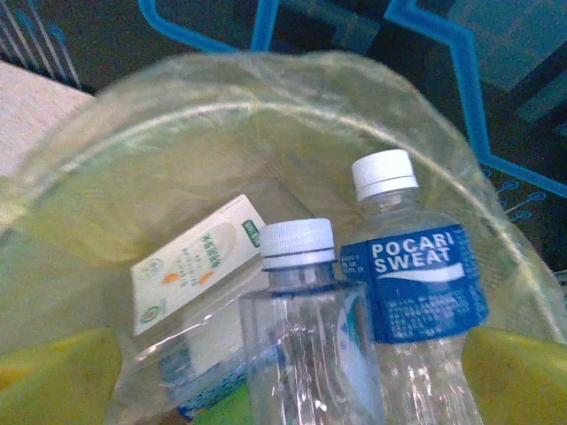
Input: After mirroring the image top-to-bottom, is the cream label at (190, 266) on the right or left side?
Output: left
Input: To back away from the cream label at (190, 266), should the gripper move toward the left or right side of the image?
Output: right
